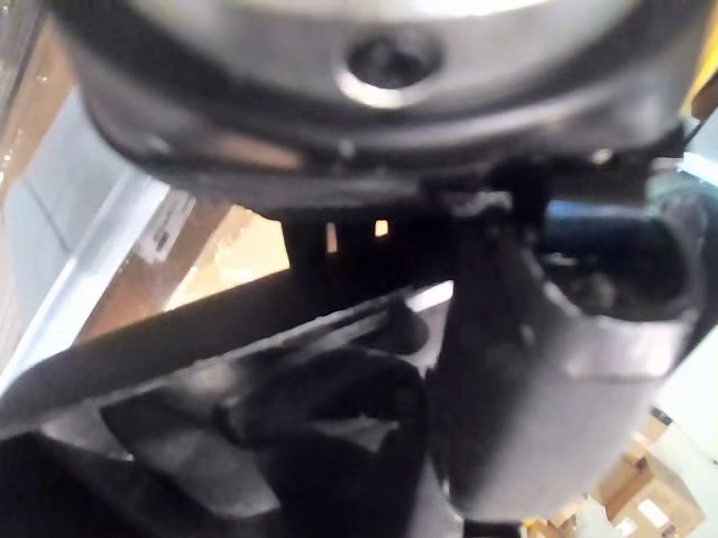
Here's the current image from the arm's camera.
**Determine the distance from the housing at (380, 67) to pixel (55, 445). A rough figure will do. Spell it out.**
Twelve centimetres.

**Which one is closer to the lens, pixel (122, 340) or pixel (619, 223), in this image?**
Pixel (619, 223).

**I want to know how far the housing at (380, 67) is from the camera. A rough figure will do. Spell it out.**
Four centimetres.

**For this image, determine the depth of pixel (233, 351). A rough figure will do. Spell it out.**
Eight centimetres.

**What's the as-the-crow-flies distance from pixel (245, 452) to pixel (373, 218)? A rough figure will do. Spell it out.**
Nine centimetres.

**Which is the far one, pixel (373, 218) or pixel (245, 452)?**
Pixel (245, 452).

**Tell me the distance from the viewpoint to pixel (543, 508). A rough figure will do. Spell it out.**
Six centimetres.

